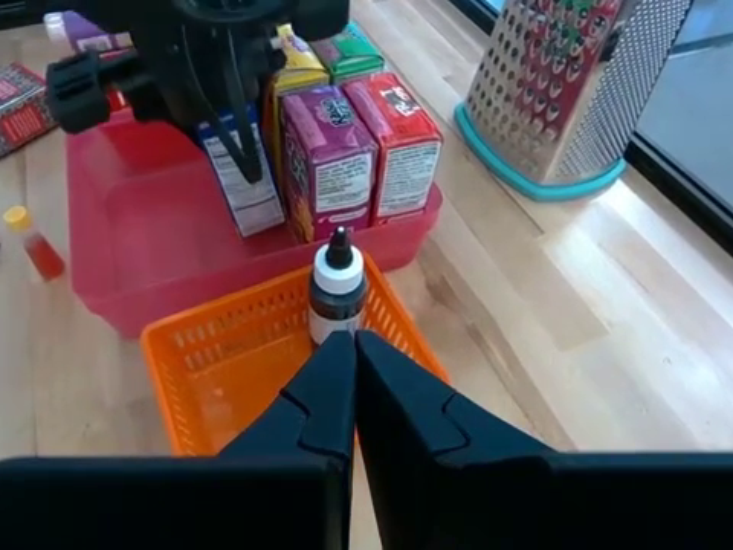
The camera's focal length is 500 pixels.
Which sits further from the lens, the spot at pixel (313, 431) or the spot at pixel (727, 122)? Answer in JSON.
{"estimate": "spot at pixel (727, 122)"}
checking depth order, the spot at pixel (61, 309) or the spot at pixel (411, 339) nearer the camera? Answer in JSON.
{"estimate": "spot at pixel (411, 339)"}
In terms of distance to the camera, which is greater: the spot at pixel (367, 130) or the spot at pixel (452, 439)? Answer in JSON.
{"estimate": "spot at pixel (367, 130)"}
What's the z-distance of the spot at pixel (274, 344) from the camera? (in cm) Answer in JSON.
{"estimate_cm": 35}
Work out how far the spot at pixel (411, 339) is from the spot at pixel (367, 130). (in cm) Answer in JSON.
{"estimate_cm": 13}
